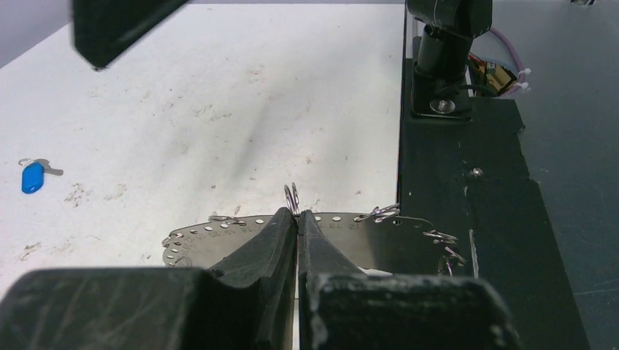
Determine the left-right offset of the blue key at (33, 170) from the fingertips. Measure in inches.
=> 13.0in left
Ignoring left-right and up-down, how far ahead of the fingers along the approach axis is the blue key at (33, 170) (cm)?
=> 16.2cm
